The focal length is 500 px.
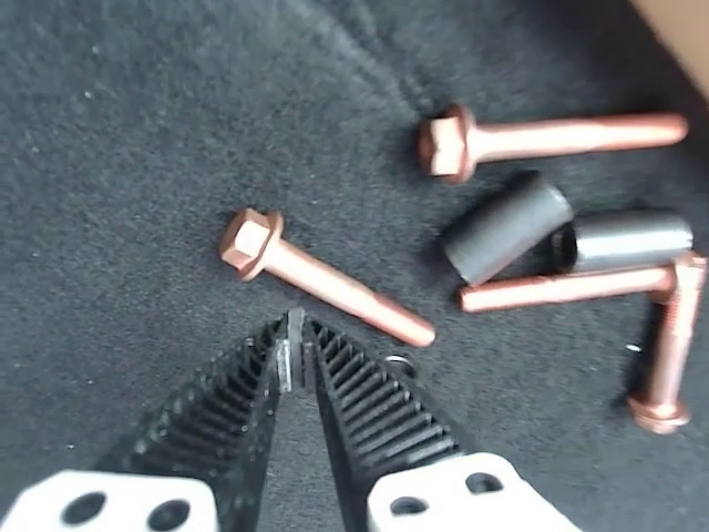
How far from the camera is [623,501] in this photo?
192 mm

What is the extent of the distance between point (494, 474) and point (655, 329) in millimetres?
114

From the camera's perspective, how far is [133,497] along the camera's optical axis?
0.071 meters

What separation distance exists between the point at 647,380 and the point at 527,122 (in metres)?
0.103

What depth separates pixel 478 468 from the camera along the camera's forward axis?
80 mm

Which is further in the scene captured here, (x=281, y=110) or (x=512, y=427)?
(x=512, y=427)

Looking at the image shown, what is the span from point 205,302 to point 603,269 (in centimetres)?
11.5

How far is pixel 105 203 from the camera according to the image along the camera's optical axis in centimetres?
12.9

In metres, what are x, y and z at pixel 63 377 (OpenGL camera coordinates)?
(-0.083, -0.036, -0.151)

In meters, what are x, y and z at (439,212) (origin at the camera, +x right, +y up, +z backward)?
(0.026, 0.012, -0.138)

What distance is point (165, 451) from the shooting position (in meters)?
0.084

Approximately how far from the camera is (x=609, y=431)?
0.585ft

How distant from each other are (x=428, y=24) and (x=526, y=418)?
0.425 ft

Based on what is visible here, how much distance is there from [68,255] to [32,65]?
48 mm

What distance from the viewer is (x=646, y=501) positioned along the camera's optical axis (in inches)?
7.60

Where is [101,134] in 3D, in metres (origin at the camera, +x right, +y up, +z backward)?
(-0.058, 0.030, -0.121)

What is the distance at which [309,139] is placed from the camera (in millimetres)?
125

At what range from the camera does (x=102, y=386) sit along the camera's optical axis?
0.153 m
